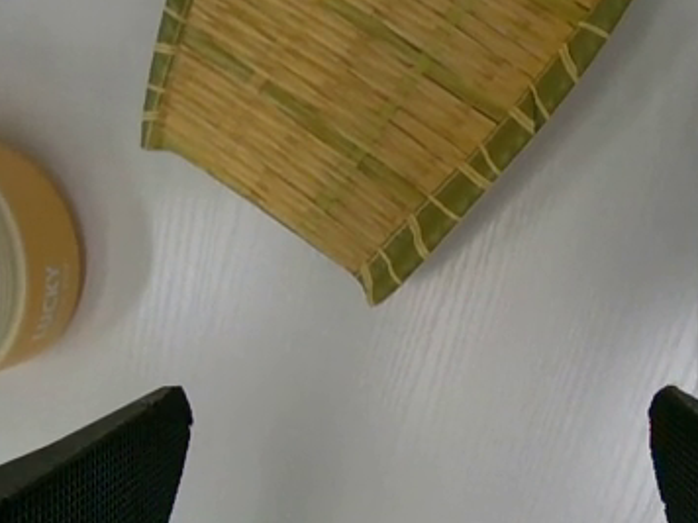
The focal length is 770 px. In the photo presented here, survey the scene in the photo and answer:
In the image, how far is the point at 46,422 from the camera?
0.418m

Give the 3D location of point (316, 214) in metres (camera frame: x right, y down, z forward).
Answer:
(-0.012, -0.019, 0.314)

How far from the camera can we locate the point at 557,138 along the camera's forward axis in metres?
0.298

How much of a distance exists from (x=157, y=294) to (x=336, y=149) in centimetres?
12.6

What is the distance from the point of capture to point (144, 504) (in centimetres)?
12.9

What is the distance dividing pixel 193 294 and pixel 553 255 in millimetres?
171

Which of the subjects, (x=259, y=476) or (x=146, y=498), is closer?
(x=146, y=498)

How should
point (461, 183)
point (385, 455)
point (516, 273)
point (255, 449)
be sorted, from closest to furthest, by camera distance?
point (461, 183) < point (516, 273) < point (385, 455) < point (255, 449)

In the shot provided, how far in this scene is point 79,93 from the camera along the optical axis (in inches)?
14.97

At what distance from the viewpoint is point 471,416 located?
0.327 metres

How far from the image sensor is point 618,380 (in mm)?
300

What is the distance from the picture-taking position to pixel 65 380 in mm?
409

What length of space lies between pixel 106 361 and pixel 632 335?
0.255 meters

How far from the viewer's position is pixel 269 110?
320mm

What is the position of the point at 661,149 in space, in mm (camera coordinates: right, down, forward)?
(119, -43, 283)

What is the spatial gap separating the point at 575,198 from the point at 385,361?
109mm

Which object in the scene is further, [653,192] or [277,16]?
[277,16]

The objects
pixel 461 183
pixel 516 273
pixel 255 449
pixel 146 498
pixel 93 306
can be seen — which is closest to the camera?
pixel 146 498

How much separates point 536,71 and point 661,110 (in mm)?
53

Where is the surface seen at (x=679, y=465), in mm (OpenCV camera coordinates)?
(57, 35, 126)

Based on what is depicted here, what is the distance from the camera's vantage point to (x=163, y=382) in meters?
0.387

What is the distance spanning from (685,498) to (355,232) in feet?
0.650

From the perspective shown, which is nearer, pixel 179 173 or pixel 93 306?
pixel 179 173
